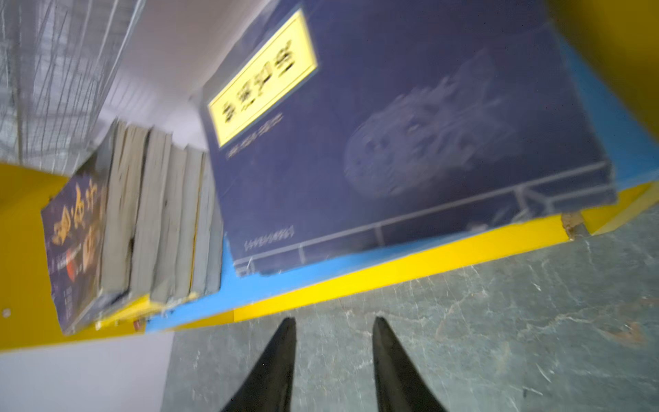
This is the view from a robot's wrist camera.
To aim directly at the yellow label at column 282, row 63, the end effector must shift, in its own camera frame, up.
For a straight-on approach to the cover at column 396, row 122, shift the end effector 2.7 cm right and 7.2 cm up.
To be in line with the yellow label, the fingertips should slide 2.5 cm left.
